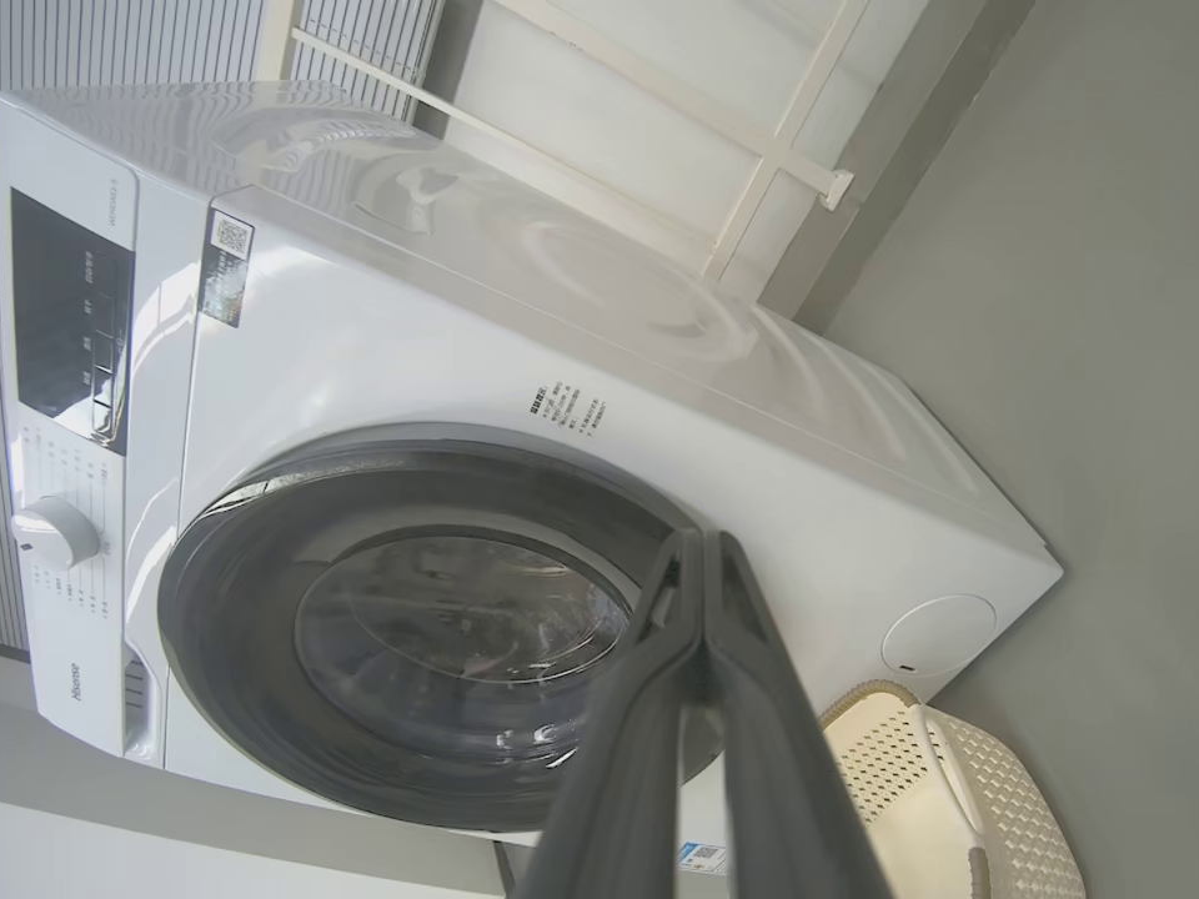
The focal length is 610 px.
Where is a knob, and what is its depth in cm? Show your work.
Position in the image: (55, 536)
Endpoints: (38, 500), (71, 566)
Span in the image = √((71 − 38)² + (566 − 500)²) = 74 px
Physical span ≈ 5.2 cm
Depth = focal length × physical span / span in the image = 610 × 5.2 / 74 = 42.9 cm
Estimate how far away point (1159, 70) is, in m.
0.660
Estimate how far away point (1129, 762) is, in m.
0.457
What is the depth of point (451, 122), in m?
1.193
